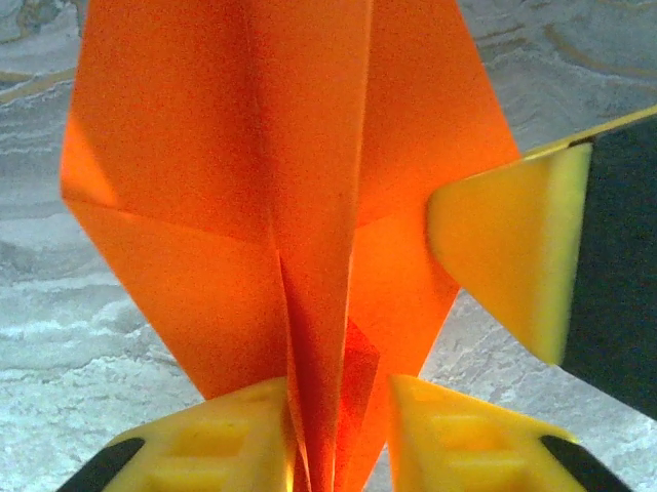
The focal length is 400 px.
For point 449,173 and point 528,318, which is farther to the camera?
point 449,173

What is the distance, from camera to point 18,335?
0.319 ft

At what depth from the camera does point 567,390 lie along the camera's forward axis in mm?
131

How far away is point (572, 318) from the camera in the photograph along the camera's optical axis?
6.2cm

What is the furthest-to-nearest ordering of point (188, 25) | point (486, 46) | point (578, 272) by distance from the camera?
point (486, 46) → point (188, 25) → point (578, 272)

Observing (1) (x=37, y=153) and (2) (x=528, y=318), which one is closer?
(2) (x=528, y=318)

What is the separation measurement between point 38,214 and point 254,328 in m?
0.06

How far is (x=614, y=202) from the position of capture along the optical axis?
0.05m

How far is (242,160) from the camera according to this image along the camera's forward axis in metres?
0.09

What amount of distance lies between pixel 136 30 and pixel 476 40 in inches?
3.23

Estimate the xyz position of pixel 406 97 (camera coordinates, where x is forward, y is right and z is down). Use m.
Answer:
(0.090, 0.016, -0.033)

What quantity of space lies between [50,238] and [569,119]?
140mm

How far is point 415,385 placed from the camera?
0.08 metres

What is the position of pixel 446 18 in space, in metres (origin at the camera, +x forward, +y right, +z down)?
(0.090, 0.025, -0.051)

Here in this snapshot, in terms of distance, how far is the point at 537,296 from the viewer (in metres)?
0.06

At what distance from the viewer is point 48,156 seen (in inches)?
3.60

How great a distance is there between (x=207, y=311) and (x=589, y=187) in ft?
0.25
